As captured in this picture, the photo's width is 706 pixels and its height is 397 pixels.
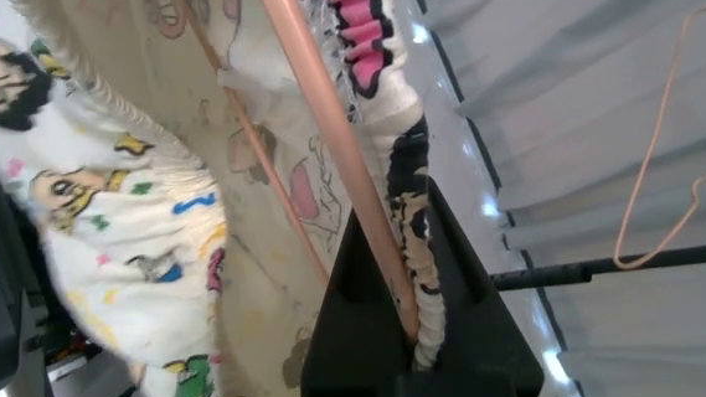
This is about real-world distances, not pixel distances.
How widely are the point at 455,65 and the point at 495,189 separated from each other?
0.525m

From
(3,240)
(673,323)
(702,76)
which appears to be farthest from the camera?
(673,323)

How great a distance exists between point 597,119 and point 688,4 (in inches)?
14.15

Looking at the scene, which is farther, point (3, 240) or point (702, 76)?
point (702, 76)

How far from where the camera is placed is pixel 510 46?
1.387 meters

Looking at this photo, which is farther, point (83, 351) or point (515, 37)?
point (515, 37)

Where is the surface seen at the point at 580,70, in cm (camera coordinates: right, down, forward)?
(70.7, -40.0, 121.8)

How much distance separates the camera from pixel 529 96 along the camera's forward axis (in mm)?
1384

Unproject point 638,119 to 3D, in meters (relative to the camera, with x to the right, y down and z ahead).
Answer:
(0.814, -0.225, 1.113)

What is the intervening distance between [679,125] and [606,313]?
65.8 cm

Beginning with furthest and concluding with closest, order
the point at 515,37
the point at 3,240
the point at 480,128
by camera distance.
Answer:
the point at 480,128 → the point at 515,37 → the point at 3,240

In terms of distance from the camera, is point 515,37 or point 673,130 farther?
point 515,37

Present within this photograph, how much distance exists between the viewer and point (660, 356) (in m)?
1.200

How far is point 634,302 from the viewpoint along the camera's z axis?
124.6 centimetres

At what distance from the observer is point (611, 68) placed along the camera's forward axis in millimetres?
1141

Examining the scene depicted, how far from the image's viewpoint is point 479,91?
1486 mm

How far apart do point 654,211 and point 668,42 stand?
0.452 m

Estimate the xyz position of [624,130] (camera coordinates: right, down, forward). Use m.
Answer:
(0.800, -0.199, 1.152)

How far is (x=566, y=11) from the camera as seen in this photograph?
1.197 meters

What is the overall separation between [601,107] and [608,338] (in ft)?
2.559

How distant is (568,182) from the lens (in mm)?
1313

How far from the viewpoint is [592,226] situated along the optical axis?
125.2cm

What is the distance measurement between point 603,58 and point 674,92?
0.209 m
